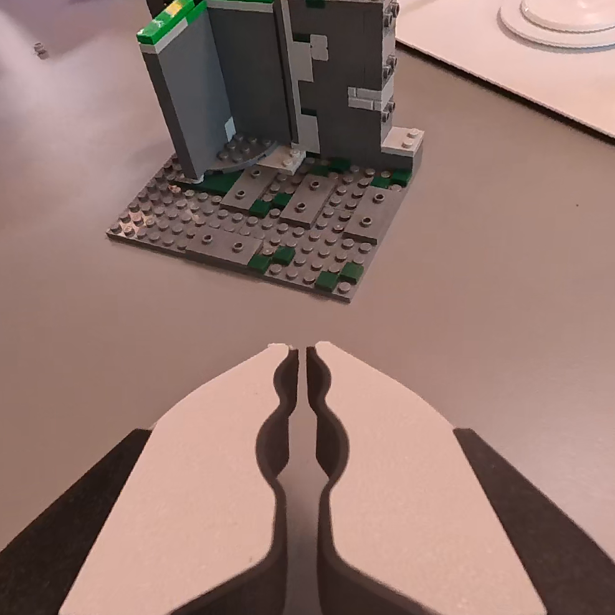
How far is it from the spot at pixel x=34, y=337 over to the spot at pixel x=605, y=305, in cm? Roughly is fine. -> 24
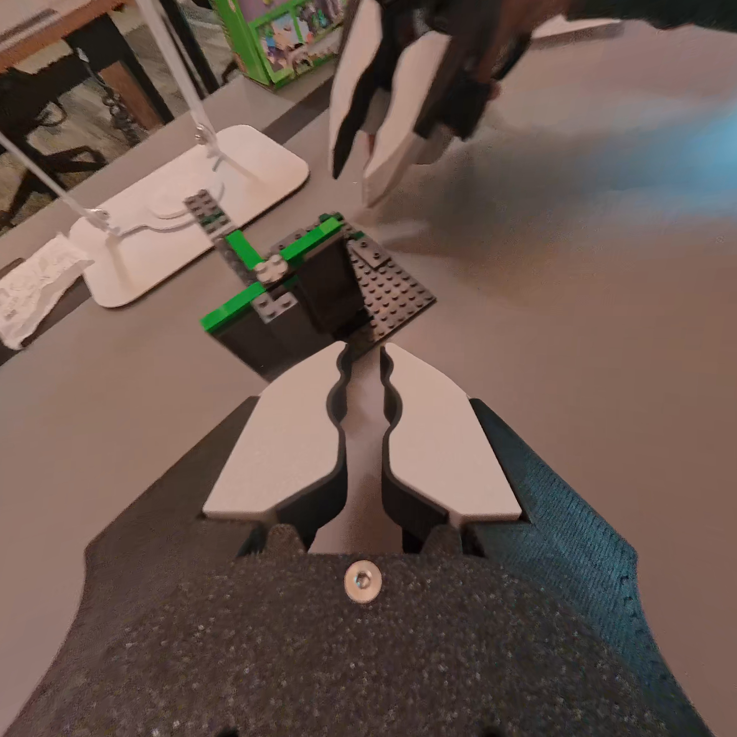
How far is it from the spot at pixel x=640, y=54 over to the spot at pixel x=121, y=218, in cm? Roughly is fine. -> 52
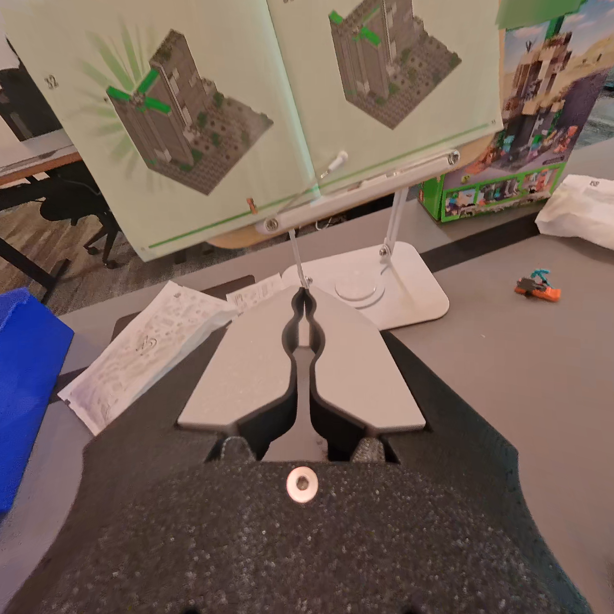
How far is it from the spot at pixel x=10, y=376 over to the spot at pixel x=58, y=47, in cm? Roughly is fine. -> 37
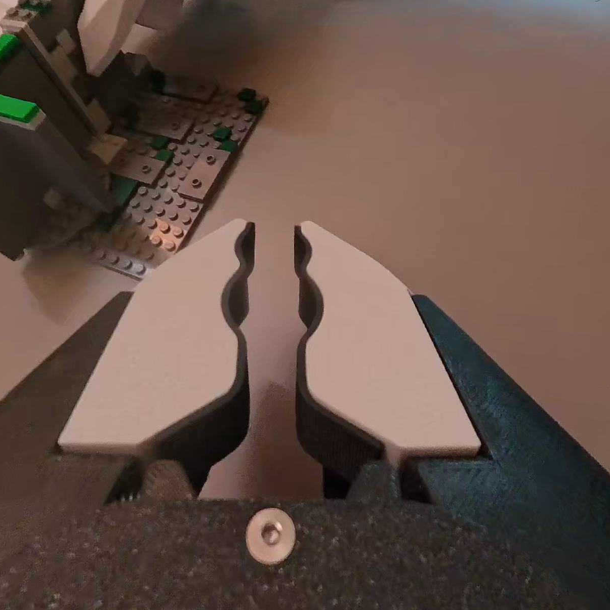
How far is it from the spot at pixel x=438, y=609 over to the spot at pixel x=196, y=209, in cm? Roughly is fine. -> 18
